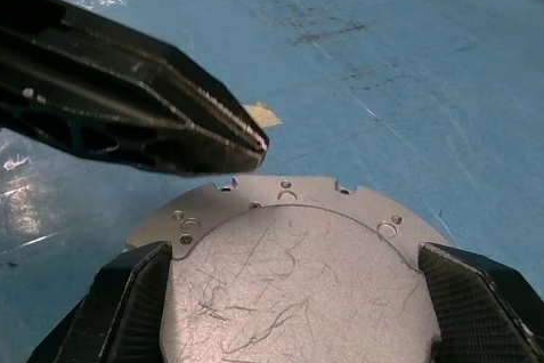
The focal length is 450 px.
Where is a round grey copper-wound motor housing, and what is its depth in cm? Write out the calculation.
Pixel: (300, 333)
Endpoints: (162, 346), (436, 322)
Span in the image = sqrt((436 - 162)**2 + (346 - 322)**2) = 275 px
Actual span ~ 5.5 cm
Depth = focal length * actual span / span in the image = 450 * 5.5 / 275 = 9.0 cm
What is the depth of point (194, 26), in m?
0.264
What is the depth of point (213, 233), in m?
0.107
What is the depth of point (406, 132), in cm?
21.1
